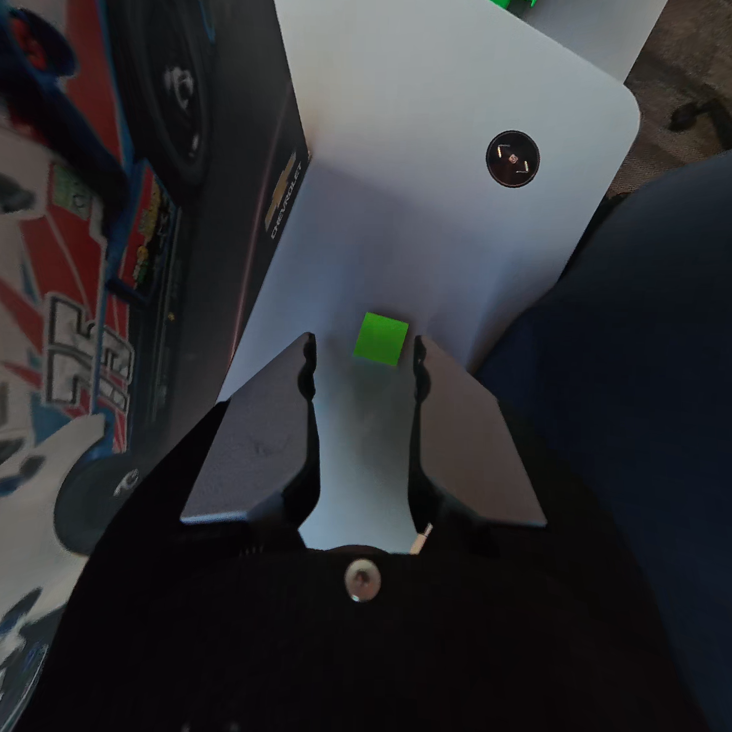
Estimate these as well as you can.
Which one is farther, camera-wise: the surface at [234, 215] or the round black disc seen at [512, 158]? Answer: round black disc seen at [512, 158]
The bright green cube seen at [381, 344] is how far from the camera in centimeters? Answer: 17
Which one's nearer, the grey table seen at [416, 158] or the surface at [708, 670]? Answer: surface at [708, 670]
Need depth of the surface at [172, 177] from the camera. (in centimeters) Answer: 9
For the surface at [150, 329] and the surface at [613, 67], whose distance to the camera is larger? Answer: surface at [613, 67]
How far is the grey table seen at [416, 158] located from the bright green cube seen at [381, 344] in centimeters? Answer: 12
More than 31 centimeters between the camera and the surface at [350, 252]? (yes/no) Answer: no
